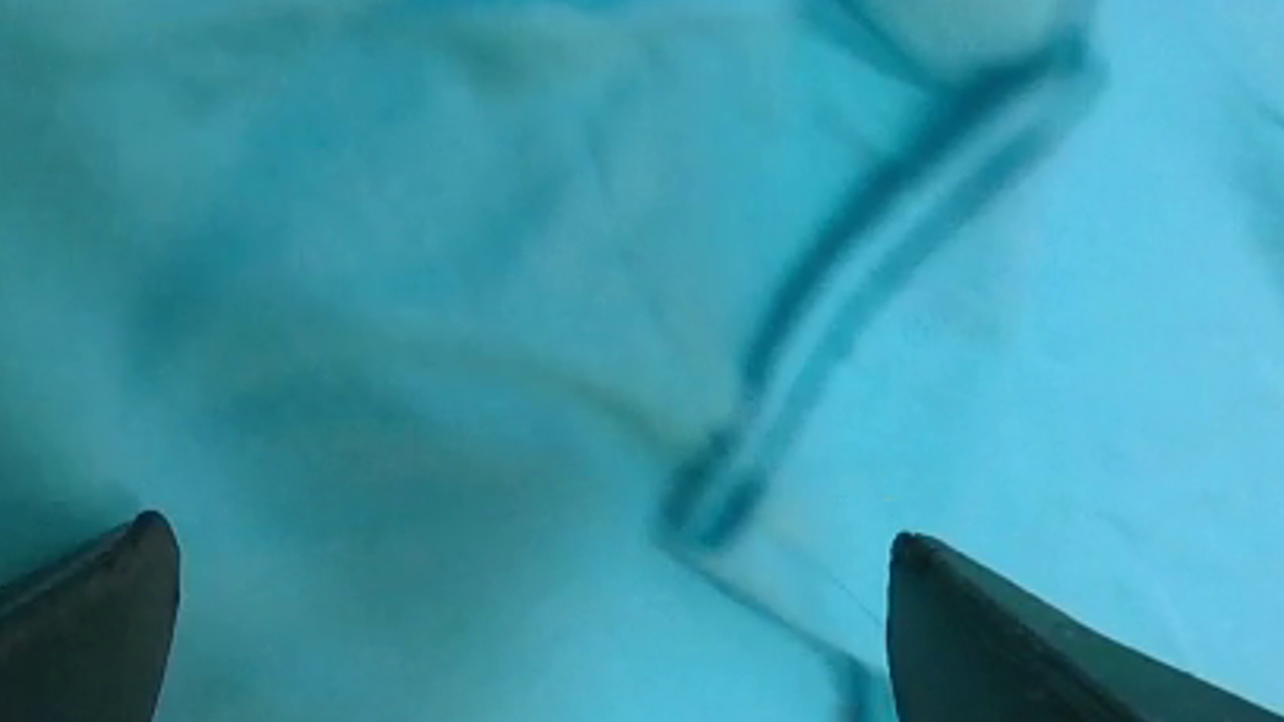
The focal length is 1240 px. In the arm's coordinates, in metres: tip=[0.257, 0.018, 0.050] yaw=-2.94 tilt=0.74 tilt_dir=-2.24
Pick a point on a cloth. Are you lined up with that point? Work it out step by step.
Cloth: at (465, 124)
Spot straight below the gripper: (370, 428)
Error right in the image ≈ 0.017 m
Error up in the image ≈ 0.042 m
Image right, in the arm's axes = (cos(yaw), sin(yaw)) = (cos(-2.94), sin(-2.94)) = (-0.980, -0.200)
Image up, in the arm's axes = (-sin(yaw), cos(yaw)) = (0.200, -0.980)
Move = error right * image right + error up * image up = 0.017 * (-0.980, -0.200) + 0.042 * (0.200, -0.980) = (-0.008, -0.045) m
Goal = tip + move = (0.257, 0.018) + (-0.008, -0.045) = (0.249, -0.027) m
Distance to move = sqrt((-0.008)^2 + (-0.045)^2) = 0.046 m
Lined up (within 0.02 m)? 0.046 >= 0.02, so no
